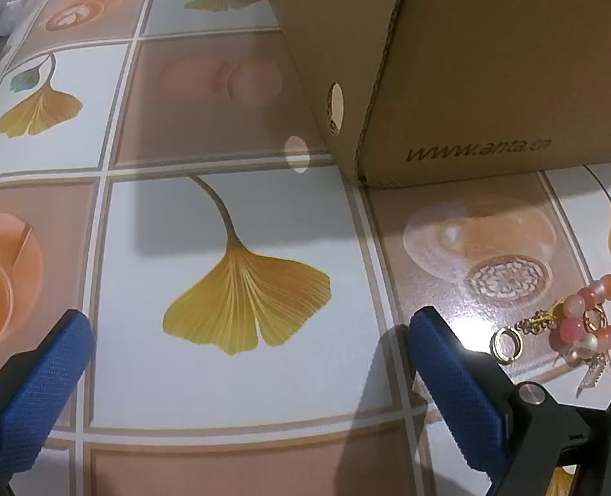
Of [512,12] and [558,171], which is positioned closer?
[512,12]

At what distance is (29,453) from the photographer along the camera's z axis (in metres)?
0.059

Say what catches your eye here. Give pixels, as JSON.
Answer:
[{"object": "pink beaded bracelet", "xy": [594, 316]}]

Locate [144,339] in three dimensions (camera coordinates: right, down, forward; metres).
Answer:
(-0.048, 0.029, 0.112)

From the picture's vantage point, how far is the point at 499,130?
130mm

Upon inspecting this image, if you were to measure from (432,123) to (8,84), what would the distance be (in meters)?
0.220

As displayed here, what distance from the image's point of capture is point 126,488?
0.089 m

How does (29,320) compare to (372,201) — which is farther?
(372,201)

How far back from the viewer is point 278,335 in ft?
0.392

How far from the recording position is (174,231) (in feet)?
0.433

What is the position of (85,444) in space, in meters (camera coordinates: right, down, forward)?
(-0.062, 0.061, 0.093)

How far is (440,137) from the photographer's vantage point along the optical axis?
12.7cm

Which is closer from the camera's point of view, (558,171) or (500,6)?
(500,6)

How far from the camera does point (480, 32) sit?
88 mm

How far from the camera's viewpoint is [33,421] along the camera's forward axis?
6.5 centimetres

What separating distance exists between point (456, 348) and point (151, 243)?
0.101 metres

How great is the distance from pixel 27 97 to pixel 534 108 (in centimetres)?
23.2
